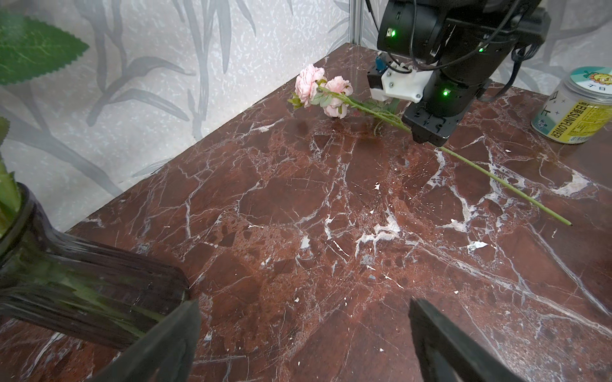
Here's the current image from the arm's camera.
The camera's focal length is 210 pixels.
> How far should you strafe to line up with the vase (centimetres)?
21.0 to the left
